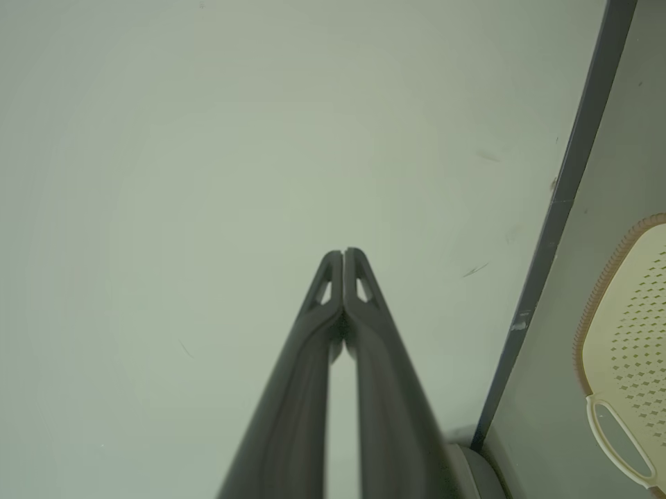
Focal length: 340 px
Which one is more in the foreground, the surface at (595, 171) or the surface at (458, 25)?
A. the surface at (595, 171) B. the surface at (458, 25)
B
Judging by depth only, is the surface at (630, 251) nearer to the viewer than the surface at (629, 130)?
A. No B. Yes
B
Please report the distance between the lens and the surface at (448, 110).
A. 0.26 m B. 0.50 m
B
Depth to the surface at (173, 79), please.
A. 0.60 m B. 0.41 m
B
How far is it from the surface at (629, 130) over to the surface at (173, 79)?
A. 0.60 m B. 1.06 m
A
Say the depth of the surface at (418, 62).
A. 0.21 m B. 0.46 m C. 0.31 m D. 0.68 m
B
Find the real distance, not the image one, between the surface at (630, 251) and the surface at (418, 62).
A. 0.21 m B. 0.35 m
B
